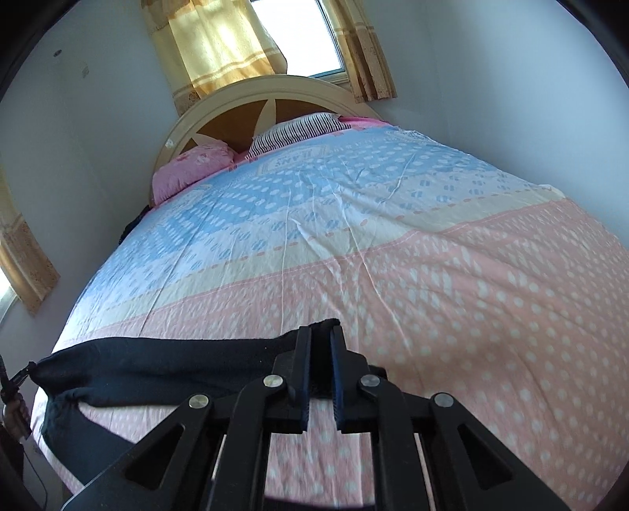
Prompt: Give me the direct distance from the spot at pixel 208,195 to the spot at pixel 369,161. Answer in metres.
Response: My estimate is 0.681 metres.

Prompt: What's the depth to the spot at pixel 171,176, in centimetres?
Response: Looks like 121.5 centimetres.

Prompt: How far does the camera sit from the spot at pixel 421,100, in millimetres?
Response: Approximately 1380 millimetres.

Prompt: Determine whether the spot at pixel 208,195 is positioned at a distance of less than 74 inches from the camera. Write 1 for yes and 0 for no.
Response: 1

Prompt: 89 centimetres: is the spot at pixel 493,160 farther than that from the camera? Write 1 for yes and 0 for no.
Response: 1

